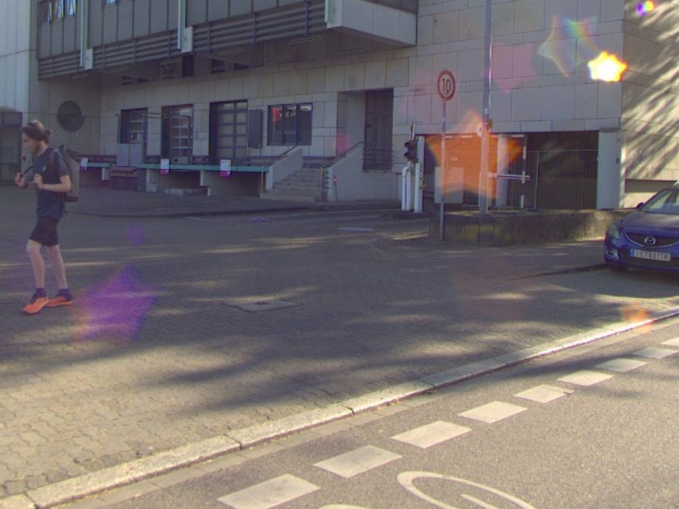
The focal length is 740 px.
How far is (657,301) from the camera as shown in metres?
9.90

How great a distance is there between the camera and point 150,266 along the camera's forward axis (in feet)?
32.0

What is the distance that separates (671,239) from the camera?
1170cm

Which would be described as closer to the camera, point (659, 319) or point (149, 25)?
point (659, 319)

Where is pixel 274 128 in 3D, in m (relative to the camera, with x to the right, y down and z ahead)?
(-2.75, -5.05, 30.71)

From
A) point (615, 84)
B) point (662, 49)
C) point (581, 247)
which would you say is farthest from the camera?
point (662, 49)

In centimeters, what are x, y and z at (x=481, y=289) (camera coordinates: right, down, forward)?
(174, 40, 973)

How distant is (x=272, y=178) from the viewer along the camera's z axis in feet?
85.1

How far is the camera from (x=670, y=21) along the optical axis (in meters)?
23.3

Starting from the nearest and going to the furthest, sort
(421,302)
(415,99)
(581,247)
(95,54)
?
(421,302)
(581,247)
(415,99)
(95,54)

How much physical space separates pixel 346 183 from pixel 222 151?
10.7 meters

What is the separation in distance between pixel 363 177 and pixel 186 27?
935 cm

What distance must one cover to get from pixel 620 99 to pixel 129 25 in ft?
64.5

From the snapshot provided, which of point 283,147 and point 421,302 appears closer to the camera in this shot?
point 421,302

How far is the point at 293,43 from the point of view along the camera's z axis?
29323mm

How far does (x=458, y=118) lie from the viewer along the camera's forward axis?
2470 centimetres

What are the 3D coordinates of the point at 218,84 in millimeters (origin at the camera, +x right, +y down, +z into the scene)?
(-5434, -7380, 32662)

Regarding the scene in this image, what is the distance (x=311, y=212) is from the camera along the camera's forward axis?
19829mm

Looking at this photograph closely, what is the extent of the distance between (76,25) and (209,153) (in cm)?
903

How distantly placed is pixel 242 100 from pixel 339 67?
6181 mm

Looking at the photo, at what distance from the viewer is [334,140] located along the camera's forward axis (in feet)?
93.0

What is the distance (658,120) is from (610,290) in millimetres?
14563

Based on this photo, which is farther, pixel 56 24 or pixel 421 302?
pixel 56 24
